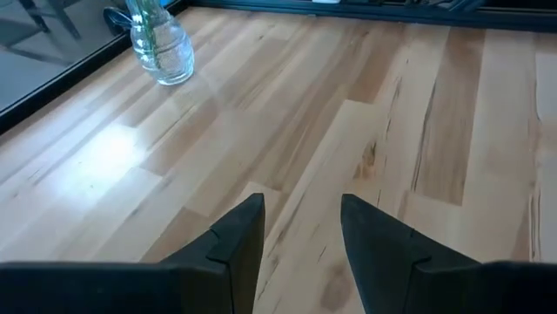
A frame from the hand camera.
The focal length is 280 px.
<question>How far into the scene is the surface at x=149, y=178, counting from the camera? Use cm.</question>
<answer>about 29.1 cm</answer>
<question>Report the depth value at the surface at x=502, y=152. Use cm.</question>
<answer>about 25.1 cm</answer>
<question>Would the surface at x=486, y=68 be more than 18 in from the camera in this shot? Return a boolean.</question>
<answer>false</answer>
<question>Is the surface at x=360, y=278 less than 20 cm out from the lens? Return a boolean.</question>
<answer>true</answer>
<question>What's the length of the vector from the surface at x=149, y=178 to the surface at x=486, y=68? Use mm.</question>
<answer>about 403 mm</answer>
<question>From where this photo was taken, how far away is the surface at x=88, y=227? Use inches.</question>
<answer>about 10.3 in</answer>
